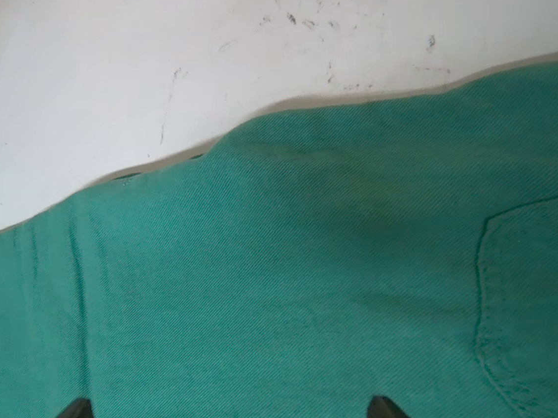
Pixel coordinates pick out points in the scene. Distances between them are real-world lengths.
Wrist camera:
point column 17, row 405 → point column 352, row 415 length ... 25.4 cm.
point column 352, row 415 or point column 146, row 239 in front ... Point column 352, row 415.
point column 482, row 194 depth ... 18.0 cm.
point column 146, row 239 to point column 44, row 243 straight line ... 10.6 cm.
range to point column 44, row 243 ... 24.5 cm.
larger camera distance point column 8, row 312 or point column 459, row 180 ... Point column 8, row 312.
